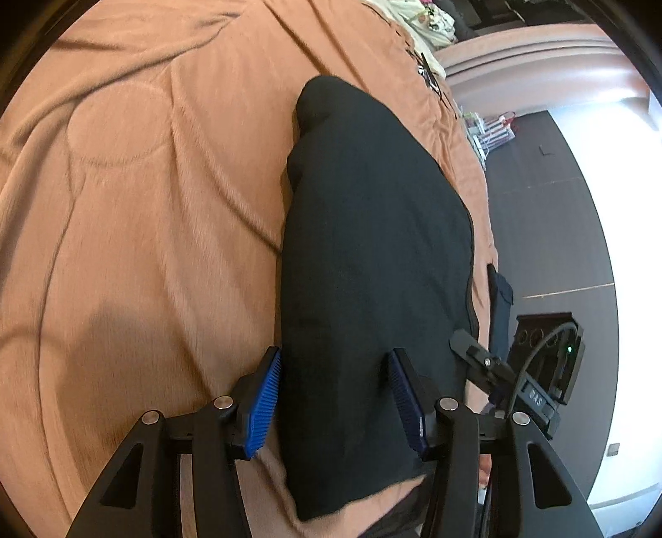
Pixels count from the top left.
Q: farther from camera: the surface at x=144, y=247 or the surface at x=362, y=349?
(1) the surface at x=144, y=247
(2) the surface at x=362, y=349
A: 2
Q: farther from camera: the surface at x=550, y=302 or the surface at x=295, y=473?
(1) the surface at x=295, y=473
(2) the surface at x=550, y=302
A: 2
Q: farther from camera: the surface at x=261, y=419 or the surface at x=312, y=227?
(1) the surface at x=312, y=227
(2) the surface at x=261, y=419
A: 1
